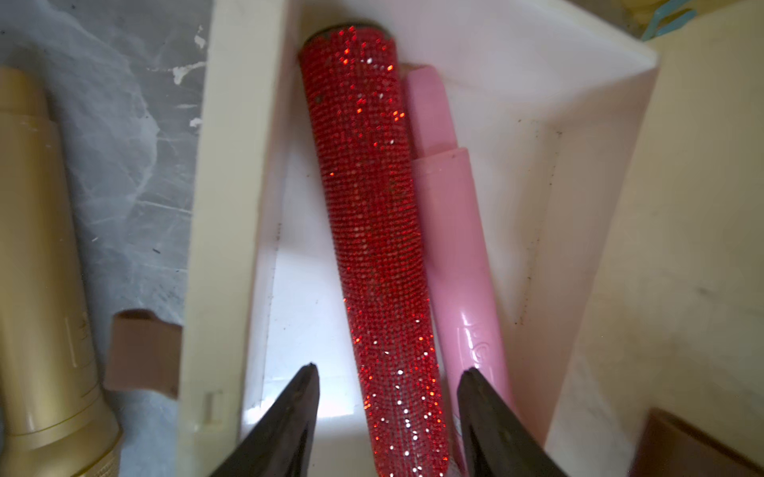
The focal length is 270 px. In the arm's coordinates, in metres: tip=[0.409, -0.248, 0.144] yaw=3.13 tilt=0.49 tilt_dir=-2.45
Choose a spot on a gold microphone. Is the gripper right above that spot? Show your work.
Gold microphone: at (80, 439)
Going straight down, the gripper lands at: (367, 351)
Error right in the image ~ -0.145 m
Error up in the image ~ -0.072 m
Image right, in the arm's axes = (cos(yaw), sin(yaw)) = (cos(3.13), sin(3.13)) = (-1.000, 0.012)
Image up, in the arm's axes = (-sin(yaw), cos(yaw)) = (-0.012, -1.000)
Move = error right * image right + error up * image up = -0.145 * (-1.000, 0.012) + (-0.072) * (-0.012, -1.000) = (0.146, 0.070) m
Target = tip + move = (0.409, -0.248) + (0.146, 0.070) = (0.555, -0.178) m
Distance to move = sqrt(0.146**2 + 0.070**2) = 0.162 m
Lined up (within 0.02 m)? 0.162 >= 0.02, so no
